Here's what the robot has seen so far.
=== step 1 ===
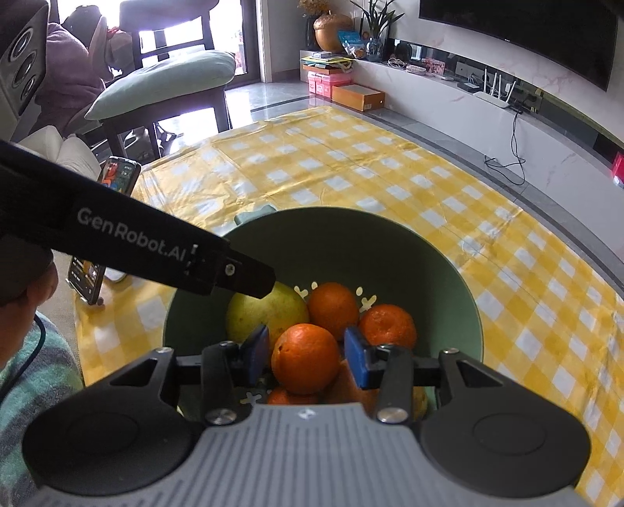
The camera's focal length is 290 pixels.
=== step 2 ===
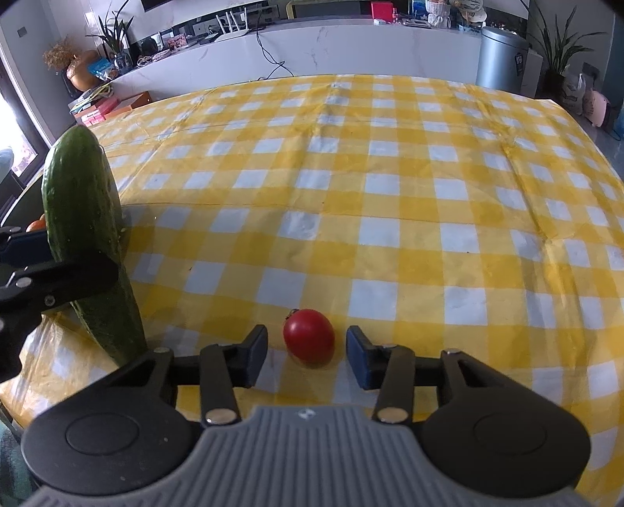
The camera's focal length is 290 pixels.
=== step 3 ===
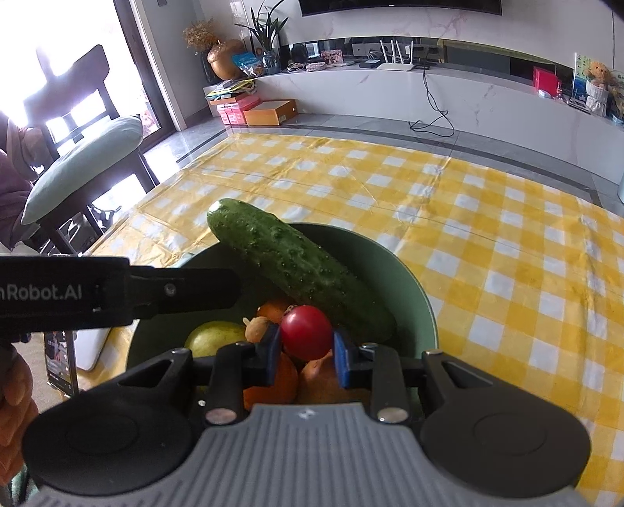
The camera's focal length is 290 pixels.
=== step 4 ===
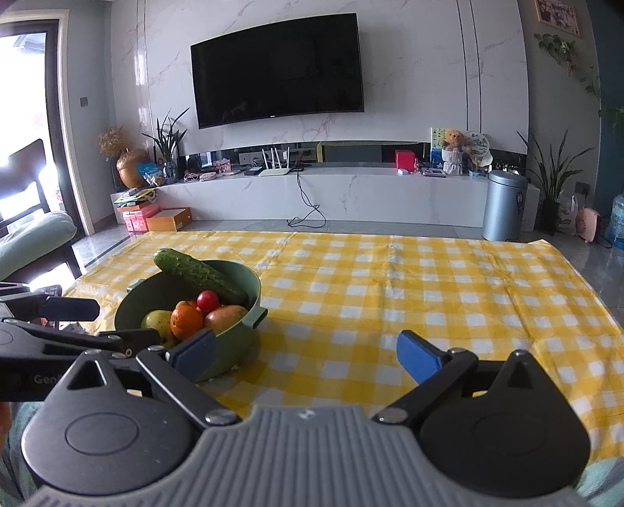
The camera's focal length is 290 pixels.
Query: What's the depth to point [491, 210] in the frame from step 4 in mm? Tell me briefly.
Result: 1396mm.
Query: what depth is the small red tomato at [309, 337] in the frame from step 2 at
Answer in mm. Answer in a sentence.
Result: The depth is 156mm.
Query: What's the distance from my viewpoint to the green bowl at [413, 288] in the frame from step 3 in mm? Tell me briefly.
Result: Looks like 165mm.
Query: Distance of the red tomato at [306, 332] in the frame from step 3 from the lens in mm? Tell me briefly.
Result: 132mm from the camera.
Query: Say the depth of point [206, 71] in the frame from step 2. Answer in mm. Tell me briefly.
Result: About 1420mm from the camera.
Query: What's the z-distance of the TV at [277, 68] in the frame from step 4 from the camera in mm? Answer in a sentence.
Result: The camera is 1595mm from the TV at [277, 68] in the frame from step 4.
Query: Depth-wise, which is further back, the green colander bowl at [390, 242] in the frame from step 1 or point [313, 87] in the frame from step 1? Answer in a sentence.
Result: Point [313, 87] in the frame from step 1 is further away.
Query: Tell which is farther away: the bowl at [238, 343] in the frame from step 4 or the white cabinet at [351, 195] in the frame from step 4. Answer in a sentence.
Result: The farther one is the white cabinet.
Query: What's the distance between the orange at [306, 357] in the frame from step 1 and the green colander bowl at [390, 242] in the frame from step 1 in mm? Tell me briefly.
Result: Close to 114mm.
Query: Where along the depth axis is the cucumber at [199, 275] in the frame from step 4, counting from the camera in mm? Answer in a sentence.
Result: I'd say 369mm.
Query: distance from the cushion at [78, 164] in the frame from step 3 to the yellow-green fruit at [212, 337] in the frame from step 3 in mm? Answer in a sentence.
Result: My estimate is 786mm.
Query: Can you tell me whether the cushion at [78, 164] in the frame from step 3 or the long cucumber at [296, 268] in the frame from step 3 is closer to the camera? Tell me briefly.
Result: Going with the long cucumber.
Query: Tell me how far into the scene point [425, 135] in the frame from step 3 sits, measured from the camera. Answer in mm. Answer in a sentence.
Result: I'd say 1299mm.
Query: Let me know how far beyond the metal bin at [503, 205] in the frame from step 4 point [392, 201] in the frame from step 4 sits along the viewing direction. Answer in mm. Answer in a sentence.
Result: The gap is 399mm.
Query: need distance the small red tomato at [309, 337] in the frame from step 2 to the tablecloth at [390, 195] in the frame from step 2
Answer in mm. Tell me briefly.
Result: About 142mm apart.
